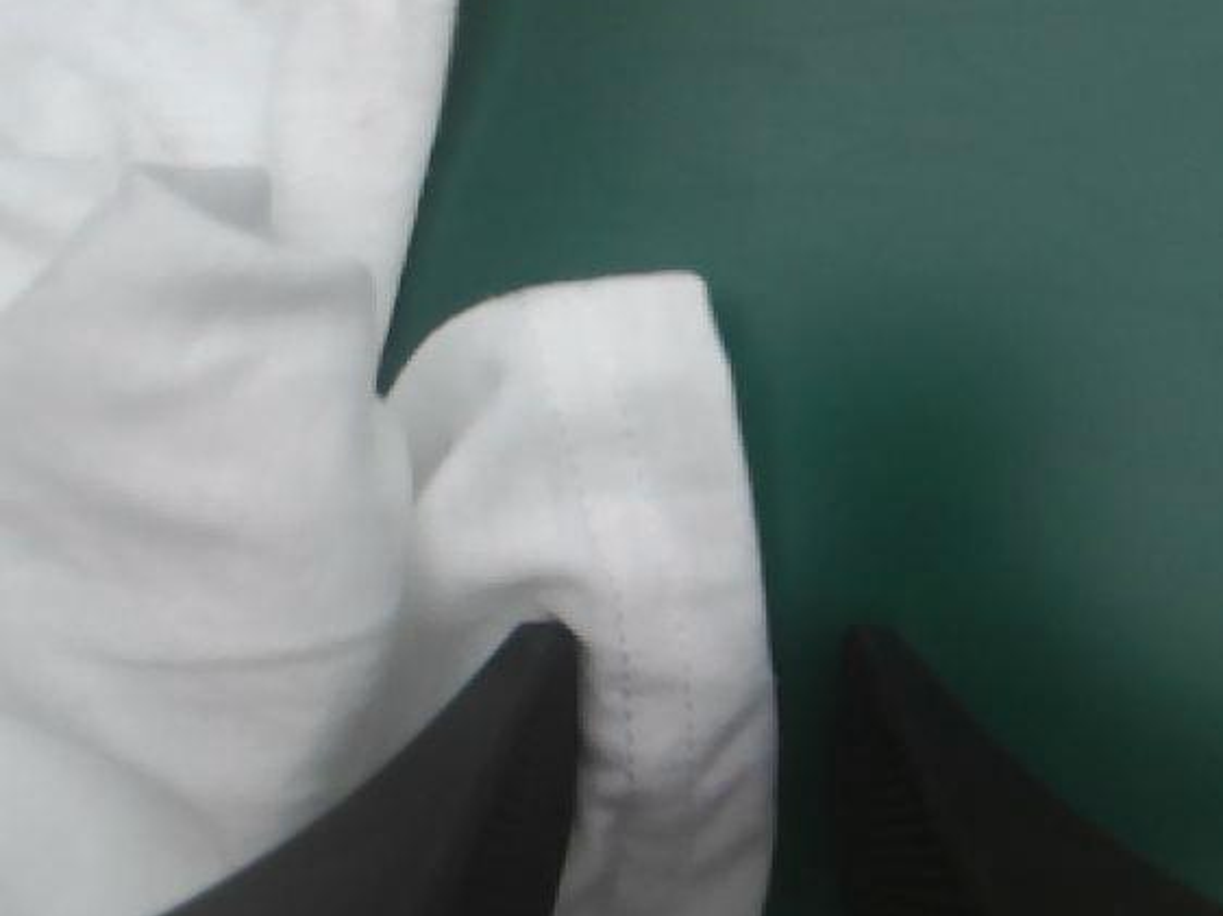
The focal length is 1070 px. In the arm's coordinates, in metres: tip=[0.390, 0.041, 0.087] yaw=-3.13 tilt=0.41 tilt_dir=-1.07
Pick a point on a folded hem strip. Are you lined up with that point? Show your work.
Folded hem strip: at (653, 510)
Spot straight below the gripper: (705, 700)
Offset right in the image ≈ -0.004 m
Offset up in the image ≈ 0.022 m
Image right, in the arm's axes = (cos(yaw), sin(yaw)) = (cos(-3.13), sin(-3.13)) = (-1.000, -0.012)
Image up, in the arm's axes = (-sin(yaw), cos(yaw)) = (0.012, -1.000)
Move = offset right × image right + offset up × image up = -0.004 × (-1.000, -0.012) + 0.022 × (0.012, -1.000) = (0.004, -0.022) m
Target = tip + move = (0.390, 0.041) + (0.004, -0.022) = (0.394, 0.019) m
Length of the move = √(0.004² + (-0.022)²) = 0.022 m
Lined up (within 0.02 m)? 0.022 ≥ 0.02, so no
